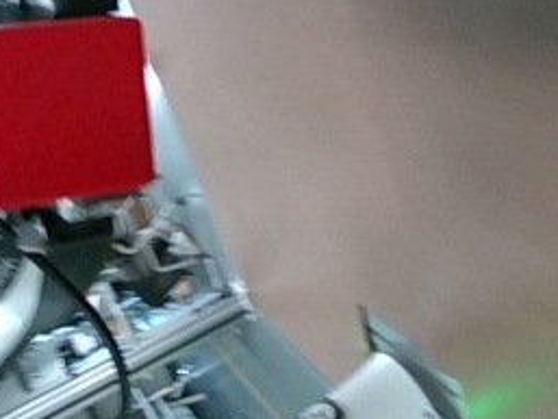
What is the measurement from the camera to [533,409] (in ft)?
2.416

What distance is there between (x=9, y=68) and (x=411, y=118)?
18.29 inches

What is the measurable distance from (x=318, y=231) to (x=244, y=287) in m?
0.543

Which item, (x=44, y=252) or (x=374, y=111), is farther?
(x=374, y=111)

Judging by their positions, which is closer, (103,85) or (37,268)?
(103,85)

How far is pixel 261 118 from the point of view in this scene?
103.0cm

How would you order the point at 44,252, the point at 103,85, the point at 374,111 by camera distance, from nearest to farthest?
the point at 103,85 < the point at 44,252 < the point at 374,111

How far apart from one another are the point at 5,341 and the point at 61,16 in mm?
230

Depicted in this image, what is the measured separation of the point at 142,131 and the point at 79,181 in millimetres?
28

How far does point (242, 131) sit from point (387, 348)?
0.345 m

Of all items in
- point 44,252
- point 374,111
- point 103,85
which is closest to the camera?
point 103,85

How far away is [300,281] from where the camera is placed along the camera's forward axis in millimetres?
1204

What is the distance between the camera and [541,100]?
53.2 centimetres

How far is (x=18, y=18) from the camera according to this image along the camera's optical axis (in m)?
0.326

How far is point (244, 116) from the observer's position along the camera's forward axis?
3.570 ft

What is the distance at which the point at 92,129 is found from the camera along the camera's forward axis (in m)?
0.288

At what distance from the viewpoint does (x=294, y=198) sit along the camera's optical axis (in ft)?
3.457

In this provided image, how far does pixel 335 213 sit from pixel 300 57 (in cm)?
19.6

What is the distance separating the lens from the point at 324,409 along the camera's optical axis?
0.938 m

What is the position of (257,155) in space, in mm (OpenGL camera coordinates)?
(-30, 72, -1114)

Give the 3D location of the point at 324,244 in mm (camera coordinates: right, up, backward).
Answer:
(54, -41, -1029)

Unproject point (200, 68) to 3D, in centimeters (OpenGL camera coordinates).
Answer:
(-11.0, 19.7, -116.4)
